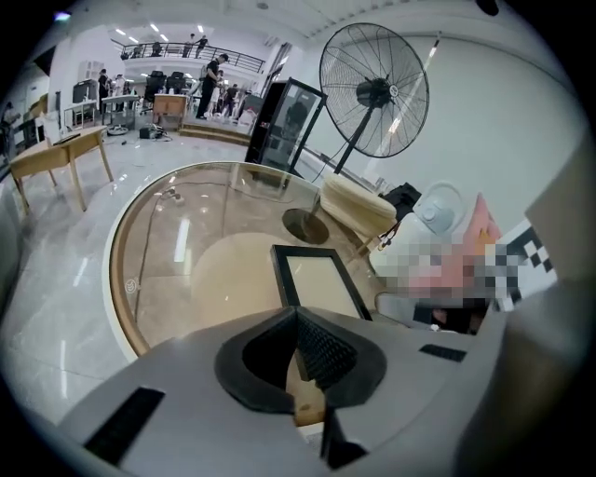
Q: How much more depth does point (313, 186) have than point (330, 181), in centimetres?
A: 18.5 cm.
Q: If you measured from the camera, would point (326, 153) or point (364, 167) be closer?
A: Point (364, 167).
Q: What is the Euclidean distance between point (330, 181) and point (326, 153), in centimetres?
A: 187.5 cm.
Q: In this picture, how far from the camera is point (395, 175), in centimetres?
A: 110.7 cm.
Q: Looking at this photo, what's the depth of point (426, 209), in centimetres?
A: 19.1 cm.
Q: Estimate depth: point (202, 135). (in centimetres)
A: 211.6 cm.
